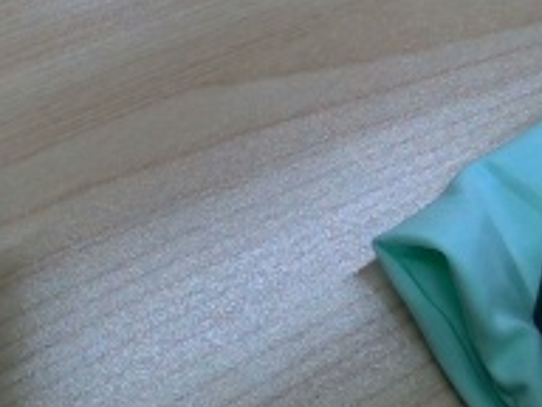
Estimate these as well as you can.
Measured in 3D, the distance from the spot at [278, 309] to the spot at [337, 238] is 1.6 centimetres.
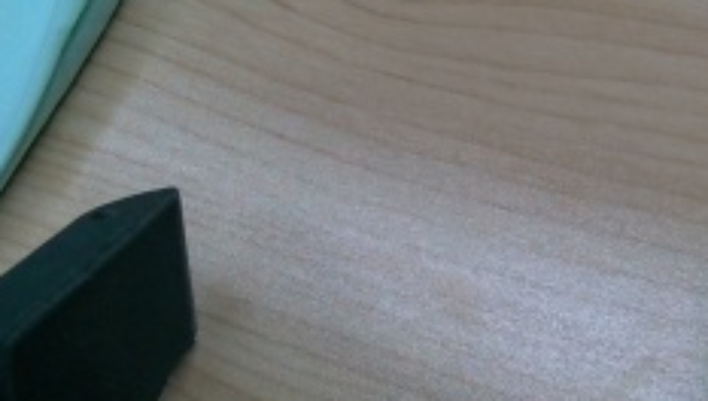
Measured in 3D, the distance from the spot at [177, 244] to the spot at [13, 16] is 7.5 centimetres.
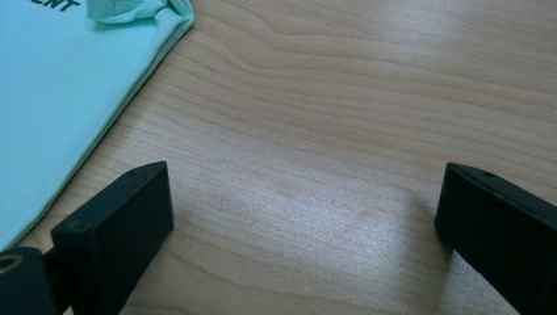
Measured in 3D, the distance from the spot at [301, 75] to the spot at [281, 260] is 8.0 centimetres.
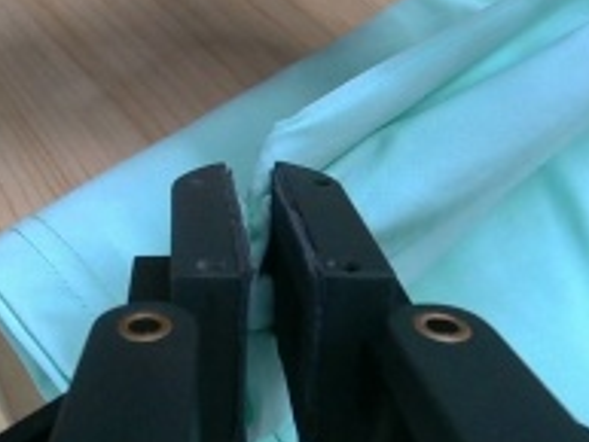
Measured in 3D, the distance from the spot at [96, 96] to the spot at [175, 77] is 2.6 centimetres.
